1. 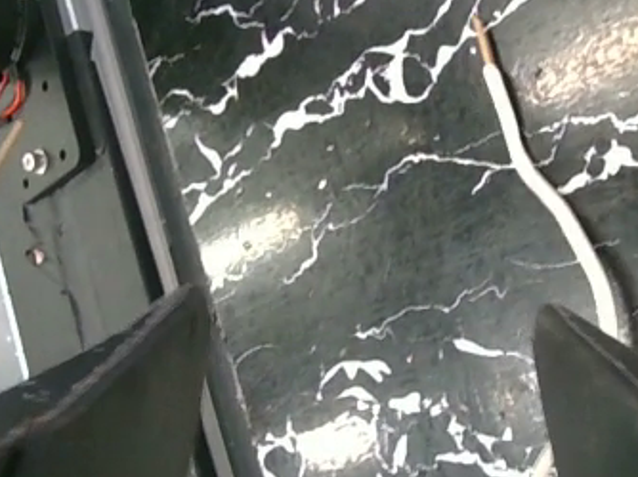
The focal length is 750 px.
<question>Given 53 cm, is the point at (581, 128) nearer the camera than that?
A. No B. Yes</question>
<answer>B. Yes</answer>
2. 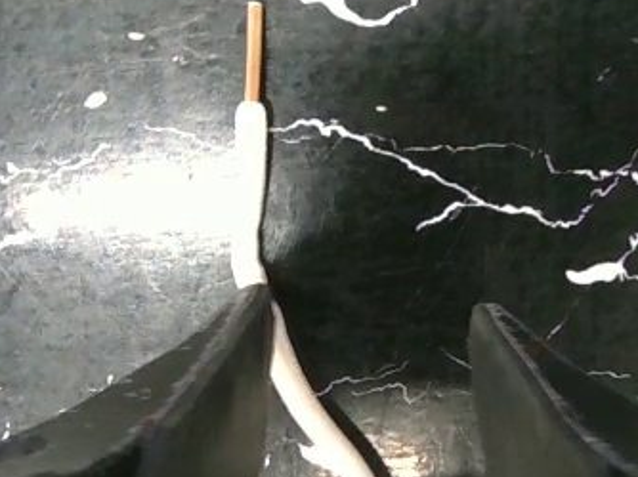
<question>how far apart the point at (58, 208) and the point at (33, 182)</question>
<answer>0.7 cm</answer>
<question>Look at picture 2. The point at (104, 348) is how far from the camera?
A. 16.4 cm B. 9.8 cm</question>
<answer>A. 16.4 cm</answer>
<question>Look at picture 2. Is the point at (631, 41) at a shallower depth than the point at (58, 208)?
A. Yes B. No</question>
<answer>A. Yes</answer>
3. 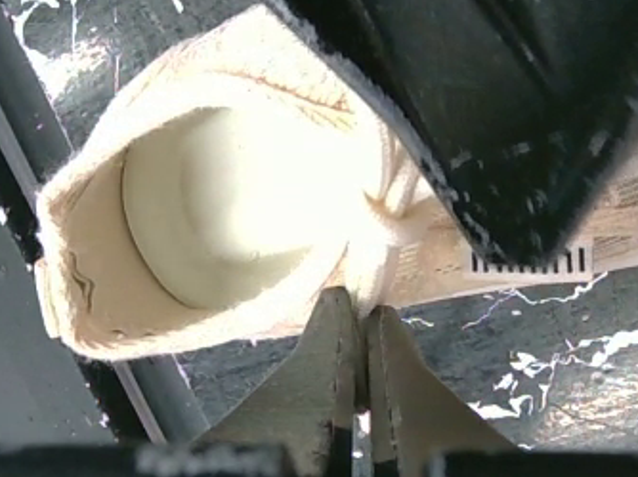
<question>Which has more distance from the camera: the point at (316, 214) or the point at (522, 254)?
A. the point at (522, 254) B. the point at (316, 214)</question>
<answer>B. the point at (316, 214)</answer>
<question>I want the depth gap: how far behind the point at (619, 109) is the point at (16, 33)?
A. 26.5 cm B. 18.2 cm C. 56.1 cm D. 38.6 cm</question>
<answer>B. 18.2 cm</answer>
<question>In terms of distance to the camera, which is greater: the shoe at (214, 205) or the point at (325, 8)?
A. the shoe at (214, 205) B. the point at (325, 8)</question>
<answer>A. the shoe at (214, 205)</answer>
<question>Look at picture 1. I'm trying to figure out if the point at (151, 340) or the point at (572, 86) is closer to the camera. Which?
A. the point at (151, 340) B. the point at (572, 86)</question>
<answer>A. the point at (151, 340)</answer>
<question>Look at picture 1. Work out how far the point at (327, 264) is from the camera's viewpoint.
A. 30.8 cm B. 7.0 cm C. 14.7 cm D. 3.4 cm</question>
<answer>A. 30.8 cm</answer>
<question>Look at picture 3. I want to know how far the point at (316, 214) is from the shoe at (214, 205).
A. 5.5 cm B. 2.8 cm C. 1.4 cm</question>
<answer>B. 2.8 cm</answer>
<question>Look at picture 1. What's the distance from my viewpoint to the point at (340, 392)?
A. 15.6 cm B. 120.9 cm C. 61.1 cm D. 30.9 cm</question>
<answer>D. 30.9 cm</answer>
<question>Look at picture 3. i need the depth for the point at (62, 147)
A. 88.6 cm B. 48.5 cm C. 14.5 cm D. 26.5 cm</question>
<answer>D. 26.5 cm</answer>
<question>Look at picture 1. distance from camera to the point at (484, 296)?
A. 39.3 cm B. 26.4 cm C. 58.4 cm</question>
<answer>B. 26.4 cm</answer>
